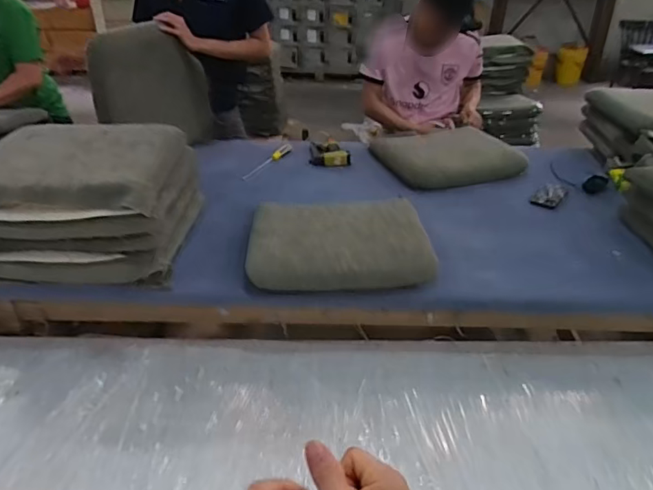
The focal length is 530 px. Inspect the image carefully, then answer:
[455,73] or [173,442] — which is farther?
[455,73]

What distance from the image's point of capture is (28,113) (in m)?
2.232

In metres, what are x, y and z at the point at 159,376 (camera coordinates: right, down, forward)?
(-0.363, 0.288, 1.158)

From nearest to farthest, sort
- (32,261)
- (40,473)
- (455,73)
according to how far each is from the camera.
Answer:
(40,473) → (32,261) → (455,73)

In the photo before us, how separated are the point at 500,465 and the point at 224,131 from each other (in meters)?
1.548

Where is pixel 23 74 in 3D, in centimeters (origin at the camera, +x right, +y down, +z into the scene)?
(-119.9, -67.6, 211.6)

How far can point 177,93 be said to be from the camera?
1839 millimetres

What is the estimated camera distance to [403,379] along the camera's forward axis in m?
1.146

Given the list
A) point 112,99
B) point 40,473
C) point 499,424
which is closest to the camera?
point 40,473

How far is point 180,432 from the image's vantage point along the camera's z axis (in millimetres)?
1034

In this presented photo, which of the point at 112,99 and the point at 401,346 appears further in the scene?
the point at 112,99

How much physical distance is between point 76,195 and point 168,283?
0.273 metres

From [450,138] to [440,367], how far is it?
82.7cm

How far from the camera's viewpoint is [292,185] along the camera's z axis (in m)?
1.714

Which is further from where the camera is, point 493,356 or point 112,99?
point 112,99

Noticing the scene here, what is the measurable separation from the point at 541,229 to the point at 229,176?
107.1cm

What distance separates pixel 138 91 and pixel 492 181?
3.946 ft

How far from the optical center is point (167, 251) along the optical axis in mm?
1232

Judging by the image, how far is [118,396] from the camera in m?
1.104

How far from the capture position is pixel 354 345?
1.266 meters

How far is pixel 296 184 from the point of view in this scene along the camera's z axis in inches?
67.70

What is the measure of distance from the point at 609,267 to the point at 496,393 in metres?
0.460

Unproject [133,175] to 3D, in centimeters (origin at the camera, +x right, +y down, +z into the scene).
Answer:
(-42.4, -15.2, 116.4)
